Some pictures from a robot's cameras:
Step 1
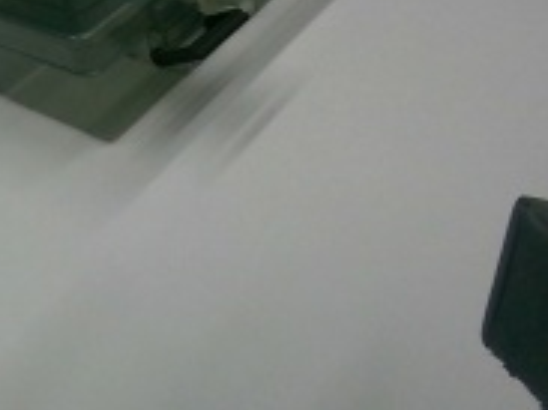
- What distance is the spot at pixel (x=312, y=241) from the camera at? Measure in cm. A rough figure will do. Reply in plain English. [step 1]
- It's roughly 20 centimeters from the lens.
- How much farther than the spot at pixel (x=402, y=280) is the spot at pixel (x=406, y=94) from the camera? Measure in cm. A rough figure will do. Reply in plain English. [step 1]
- It's 6 centimeters deeper.
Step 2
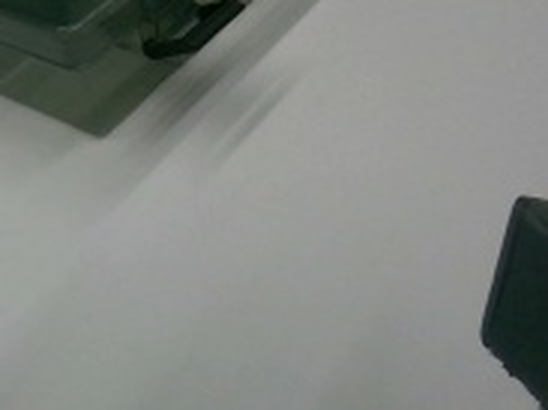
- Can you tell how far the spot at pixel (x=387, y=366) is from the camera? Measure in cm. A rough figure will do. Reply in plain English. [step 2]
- Somewhere near 17 centimeters.
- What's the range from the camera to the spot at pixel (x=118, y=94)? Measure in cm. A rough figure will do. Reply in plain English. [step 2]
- About 23 centimeters.
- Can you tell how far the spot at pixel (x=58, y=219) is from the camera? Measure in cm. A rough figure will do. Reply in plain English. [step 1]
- It's roughly 21 centimeters from the lens.
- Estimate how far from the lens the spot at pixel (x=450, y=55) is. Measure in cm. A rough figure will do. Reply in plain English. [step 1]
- About 26 centimeters from the camera.
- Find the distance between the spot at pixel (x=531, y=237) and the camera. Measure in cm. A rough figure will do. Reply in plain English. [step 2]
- About 9 centimeters from the camera.
